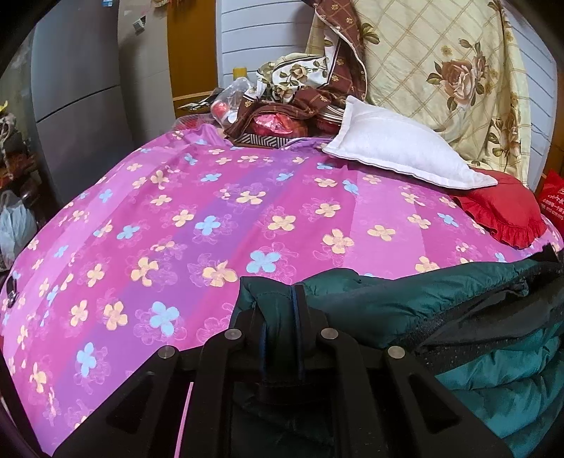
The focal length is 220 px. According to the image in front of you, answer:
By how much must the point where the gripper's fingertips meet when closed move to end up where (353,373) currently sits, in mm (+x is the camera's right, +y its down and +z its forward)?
(23, 10, -73)

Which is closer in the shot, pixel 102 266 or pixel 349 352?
pixel 349 352

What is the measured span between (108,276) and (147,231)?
0.097 meters

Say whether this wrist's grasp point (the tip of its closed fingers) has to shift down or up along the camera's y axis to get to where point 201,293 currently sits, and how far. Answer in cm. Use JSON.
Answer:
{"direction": "down", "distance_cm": 2.7}

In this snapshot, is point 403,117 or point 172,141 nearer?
point 403,117

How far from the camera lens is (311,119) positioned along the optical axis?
0.621 meters

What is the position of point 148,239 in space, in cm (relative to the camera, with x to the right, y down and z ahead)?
(-20.0, 0.4, 28.1)

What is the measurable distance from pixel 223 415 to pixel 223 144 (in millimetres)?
697

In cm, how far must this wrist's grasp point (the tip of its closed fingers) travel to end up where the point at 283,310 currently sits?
2.3

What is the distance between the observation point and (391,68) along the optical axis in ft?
1.697

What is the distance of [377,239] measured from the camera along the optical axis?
0.919ft

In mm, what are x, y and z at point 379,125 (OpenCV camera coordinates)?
(241, -275, 449)

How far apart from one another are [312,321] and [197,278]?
0.583 ft

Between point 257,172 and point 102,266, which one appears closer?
point 102,266

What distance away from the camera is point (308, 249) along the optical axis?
26.7cm

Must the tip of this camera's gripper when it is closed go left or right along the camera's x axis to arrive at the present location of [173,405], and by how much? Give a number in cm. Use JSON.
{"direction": "left", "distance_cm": 3.5}

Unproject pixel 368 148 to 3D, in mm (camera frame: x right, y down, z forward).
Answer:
(189, -192, 420)

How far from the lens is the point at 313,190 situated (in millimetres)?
370

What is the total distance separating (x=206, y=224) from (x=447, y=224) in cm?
40.8

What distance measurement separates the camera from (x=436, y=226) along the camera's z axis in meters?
0.303

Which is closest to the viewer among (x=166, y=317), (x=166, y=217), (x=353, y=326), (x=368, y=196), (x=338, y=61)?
(x=353, y=326)

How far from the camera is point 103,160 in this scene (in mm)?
829

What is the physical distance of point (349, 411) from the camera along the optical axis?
0.043 m

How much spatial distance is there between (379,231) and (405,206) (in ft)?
0.348

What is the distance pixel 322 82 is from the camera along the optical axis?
0.593 meters

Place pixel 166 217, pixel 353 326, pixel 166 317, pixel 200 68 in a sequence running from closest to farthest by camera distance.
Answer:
1. pixel 353 326
2. pixel 166 317
3. pixel 166 217
4. pixel 200 68

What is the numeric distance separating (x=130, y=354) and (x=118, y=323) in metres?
0.043
